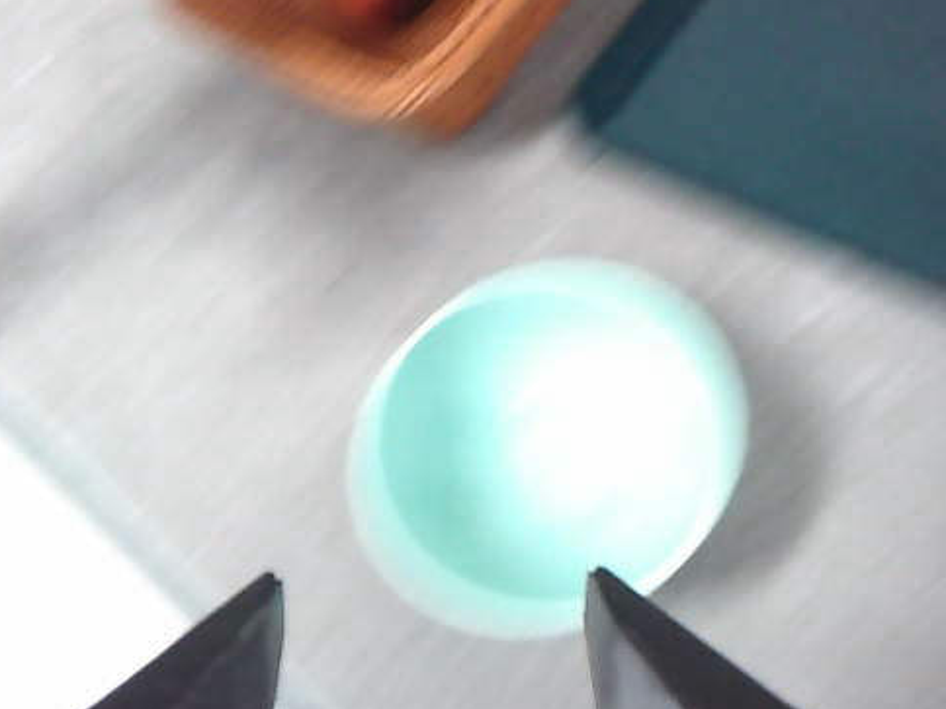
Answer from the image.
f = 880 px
Camera-to-bowl @ <552, 434> range?
[A] 23.5 in [B] 13.2 in
Answer:
[B] 13.2 in
How broad is the bowl @ <552, 434>?
[A] 6.2 in [B] 3.2 in
Answer:
[A] 6.2 in
